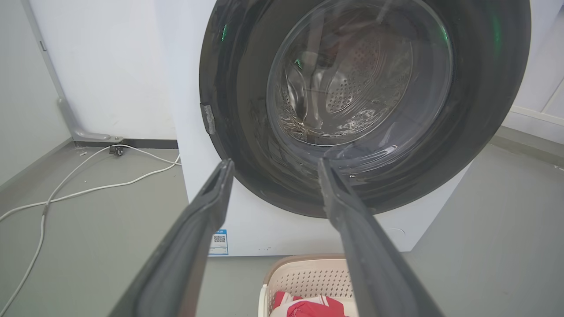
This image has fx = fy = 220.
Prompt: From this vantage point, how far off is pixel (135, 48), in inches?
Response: The depth is 32.5 in.

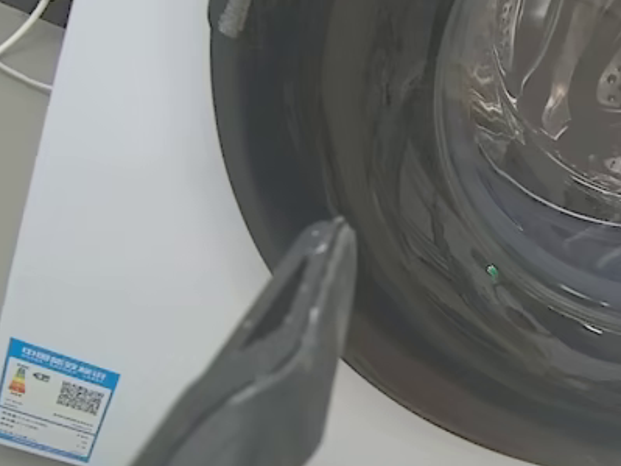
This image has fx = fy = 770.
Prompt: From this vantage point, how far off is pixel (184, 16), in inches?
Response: The depth is 15.0 in.

